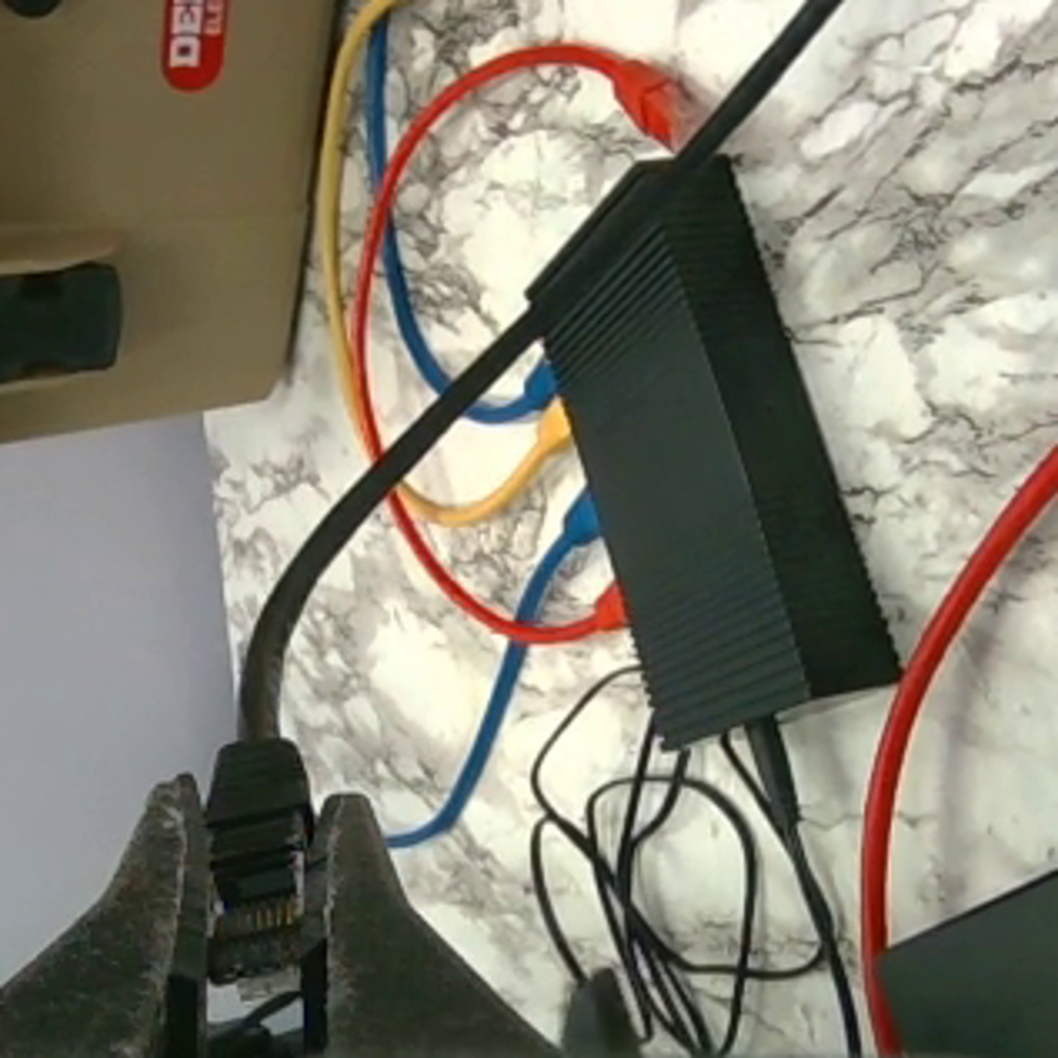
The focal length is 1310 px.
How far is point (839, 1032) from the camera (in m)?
0.347
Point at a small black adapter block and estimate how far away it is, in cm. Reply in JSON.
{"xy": [755, 619], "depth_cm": 31.2}
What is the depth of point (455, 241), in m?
0.472
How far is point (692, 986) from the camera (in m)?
0.409
